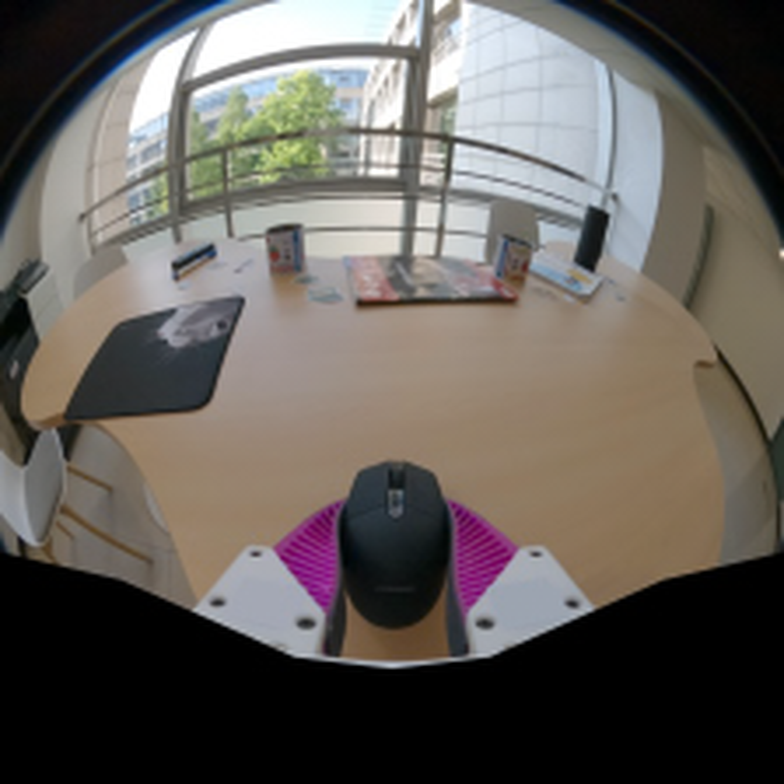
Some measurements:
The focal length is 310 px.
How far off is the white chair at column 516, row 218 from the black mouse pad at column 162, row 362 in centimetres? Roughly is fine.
163 centimeters
